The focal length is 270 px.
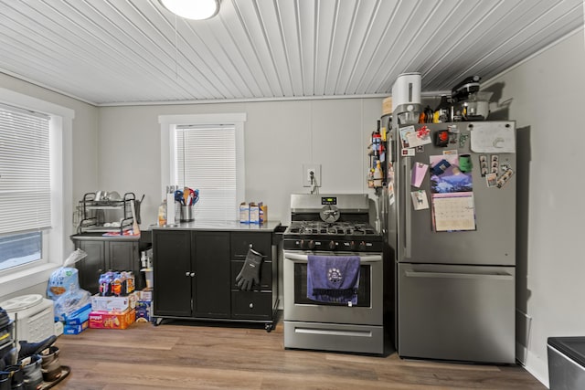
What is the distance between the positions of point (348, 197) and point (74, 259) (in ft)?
9.24

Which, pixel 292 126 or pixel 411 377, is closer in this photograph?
pixel 411 377

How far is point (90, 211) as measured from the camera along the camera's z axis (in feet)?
10.0

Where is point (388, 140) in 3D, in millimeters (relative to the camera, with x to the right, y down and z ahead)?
(837, -476, 2346)

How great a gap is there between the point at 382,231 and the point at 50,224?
3368 millimetres

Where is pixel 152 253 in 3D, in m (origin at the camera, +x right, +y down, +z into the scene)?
(-1.43, 0.60, 2.75)

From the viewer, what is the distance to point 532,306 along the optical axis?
2006mm

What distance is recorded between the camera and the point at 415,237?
2070mm

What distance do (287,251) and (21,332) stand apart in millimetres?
2140

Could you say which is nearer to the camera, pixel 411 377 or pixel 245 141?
pixel 411 377

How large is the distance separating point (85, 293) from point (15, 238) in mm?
785

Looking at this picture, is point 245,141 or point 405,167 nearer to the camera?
point 405,167

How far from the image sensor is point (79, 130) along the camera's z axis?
296 cm

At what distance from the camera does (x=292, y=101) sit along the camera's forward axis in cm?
300

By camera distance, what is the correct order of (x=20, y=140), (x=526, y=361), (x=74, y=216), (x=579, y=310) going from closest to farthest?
(x=579, y=310) < (x=526, y=361) < (x=20, y=140) < (x=74, y=216)

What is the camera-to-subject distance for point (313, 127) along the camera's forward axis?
118 inches

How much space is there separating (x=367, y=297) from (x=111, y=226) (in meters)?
2.71

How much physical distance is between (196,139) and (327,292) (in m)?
2.22

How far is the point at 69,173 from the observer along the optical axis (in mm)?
2842

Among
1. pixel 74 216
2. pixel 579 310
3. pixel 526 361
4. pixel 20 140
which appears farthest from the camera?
pixel 74 216

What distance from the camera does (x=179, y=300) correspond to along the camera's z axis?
260 centimetres

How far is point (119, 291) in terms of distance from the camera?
2.64m

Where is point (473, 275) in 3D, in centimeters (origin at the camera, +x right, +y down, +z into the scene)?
(134, 60, 201)
